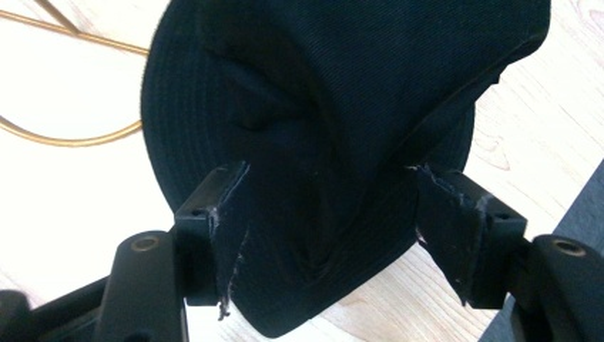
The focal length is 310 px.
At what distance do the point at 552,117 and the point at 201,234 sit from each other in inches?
12.26

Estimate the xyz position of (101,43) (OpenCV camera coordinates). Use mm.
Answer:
(-144, -91, 221)

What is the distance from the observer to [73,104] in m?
0.215

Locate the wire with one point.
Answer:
[64, 140]

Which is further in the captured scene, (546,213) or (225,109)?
(546,213)

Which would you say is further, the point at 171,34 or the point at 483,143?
the point at 483,143

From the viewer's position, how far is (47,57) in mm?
216

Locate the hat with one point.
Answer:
[342,107]

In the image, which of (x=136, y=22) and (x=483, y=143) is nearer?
(x=136, y=22)

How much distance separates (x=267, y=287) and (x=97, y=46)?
0.209 meters

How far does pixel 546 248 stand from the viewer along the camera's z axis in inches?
2.39

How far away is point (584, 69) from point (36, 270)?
0.457m

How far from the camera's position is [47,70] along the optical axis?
215mm

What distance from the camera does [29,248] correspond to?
20.5 centimetres

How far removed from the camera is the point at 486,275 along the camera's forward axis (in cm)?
7.1

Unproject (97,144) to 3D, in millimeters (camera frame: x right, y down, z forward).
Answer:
(-143, -18, 215)

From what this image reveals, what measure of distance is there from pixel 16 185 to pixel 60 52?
0.319 ft

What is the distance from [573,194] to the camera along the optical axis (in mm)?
259

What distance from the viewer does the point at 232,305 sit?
21.8cm
